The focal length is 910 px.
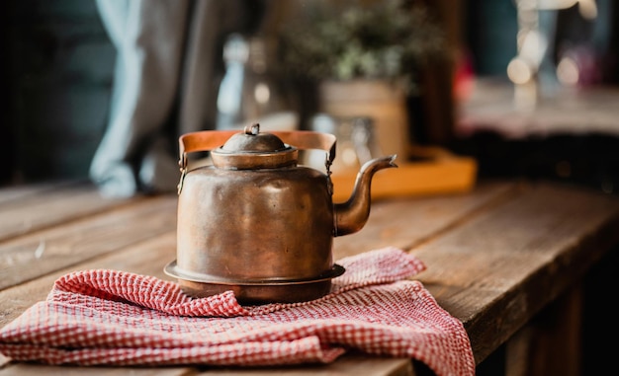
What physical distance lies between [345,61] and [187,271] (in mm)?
1159

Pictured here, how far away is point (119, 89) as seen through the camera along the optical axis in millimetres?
2027

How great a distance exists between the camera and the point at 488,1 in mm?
7398

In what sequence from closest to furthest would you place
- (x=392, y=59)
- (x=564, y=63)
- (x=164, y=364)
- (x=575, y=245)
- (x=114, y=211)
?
(x=164, y=364)
(x=575, y=245)
(x=114, y=211)
(x=392, y=59)
(x=564, y=63)

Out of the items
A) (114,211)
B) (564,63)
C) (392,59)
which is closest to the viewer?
(114,211)

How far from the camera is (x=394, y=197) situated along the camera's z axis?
195 cm

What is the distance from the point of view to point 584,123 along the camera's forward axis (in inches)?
169

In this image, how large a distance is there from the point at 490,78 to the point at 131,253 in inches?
248

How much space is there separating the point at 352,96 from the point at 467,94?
12.2 ft

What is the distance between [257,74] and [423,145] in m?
0.72

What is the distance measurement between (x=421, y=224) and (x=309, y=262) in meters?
0.68

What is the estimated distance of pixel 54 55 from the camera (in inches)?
81.6

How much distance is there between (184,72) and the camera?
1.96 metres

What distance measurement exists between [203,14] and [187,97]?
0.18 m

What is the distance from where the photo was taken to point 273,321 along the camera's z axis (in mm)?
931

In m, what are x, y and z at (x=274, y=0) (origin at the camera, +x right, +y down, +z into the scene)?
(-0.08, -0.45, 2.17)

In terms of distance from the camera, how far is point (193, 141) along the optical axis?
1068 millimetres

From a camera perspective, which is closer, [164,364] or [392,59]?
[164,364]

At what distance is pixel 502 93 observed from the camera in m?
6.18

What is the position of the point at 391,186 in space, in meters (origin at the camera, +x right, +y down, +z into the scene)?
(0.18, 0.00, 1.95)

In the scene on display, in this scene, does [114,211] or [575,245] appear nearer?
[575,245]

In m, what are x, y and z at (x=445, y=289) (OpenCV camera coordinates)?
(0.18, 0.13, 1.18)
